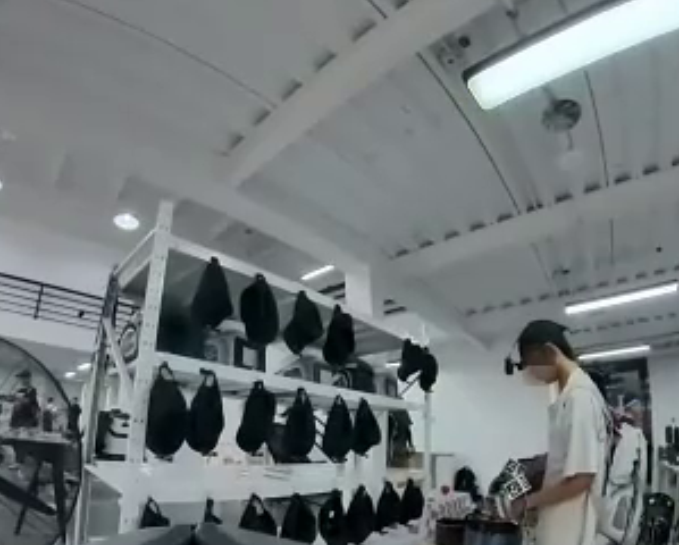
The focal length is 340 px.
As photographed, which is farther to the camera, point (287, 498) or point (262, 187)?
point (262, 187)

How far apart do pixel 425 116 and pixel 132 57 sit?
160.6 cm

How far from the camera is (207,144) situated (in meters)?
2.09

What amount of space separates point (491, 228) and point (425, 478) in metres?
2.09

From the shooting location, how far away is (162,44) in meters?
1.45

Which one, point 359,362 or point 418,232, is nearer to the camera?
point 359,362

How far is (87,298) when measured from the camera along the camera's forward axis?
5.24 metres

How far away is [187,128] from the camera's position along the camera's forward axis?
194.1cm

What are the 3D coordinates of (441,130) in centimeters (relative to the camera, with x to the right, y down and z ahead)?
(64.2, -85.2, 220.0)

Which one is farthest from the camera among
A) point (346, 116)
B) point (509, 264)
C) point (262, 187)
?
point (509, 264)

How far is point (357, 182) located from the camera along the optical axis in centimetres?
258.3

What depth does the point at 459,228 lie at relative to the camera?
3184 millimetres

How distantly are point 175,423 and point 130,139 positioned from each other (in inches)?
64.87

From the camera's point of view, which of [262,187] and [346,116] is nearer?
[346,116]

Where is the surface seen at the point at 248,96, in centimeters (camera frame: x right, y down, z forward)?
(-43.3, -99.0, 184.4)

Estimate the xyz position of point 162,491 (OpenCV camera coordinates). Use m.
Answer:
(-0.485, 0.648, 0.776)

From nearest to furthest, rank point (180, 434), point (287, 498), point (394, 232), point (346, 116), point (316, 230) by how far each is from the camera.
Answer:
1. point (180, 434)
2. point (287, 498)
3. point (346, 116)
4. point (316, 230)
5. point (394, 232)

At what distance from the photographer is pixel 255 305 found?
1255mm

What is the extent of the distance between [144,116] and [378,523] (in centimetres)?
259.7

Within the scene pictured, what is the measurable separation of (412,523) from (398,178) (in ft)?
7.23

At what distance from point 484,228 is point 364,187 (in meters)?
1.21

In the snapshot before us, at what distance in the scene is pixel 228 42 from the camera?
5.029 feet

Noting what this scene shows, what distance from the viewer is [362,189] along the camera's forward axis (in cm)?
266.0
